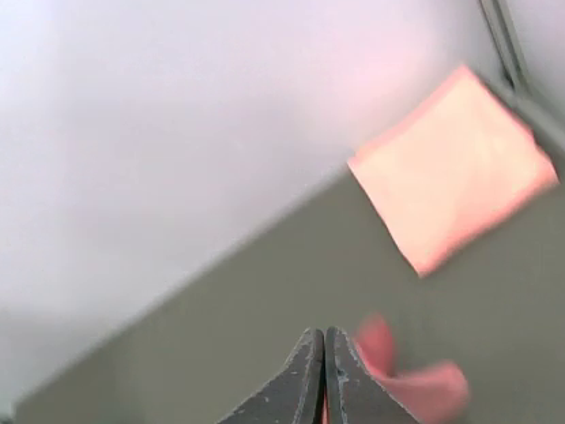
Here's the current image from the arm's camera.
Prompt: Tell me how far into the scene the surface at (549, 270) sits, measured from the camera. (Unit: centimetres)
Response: I'd say 61.8 centimetres.

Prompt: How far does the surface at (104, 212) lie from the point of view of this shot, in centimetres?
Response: Looks like 87.5 centimetres.

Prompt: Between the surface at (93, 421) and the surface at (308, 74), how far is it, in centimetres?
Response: Looks like 70.0 centimetres.

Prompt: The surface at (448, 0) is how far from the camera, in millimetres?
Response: 777 millimetres or so.

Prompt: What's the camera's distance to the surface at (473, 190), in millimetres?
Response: Roughly 699 millimetres from the viewpoint.

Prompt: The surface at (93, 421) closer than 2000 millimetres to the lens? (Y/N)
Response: Y

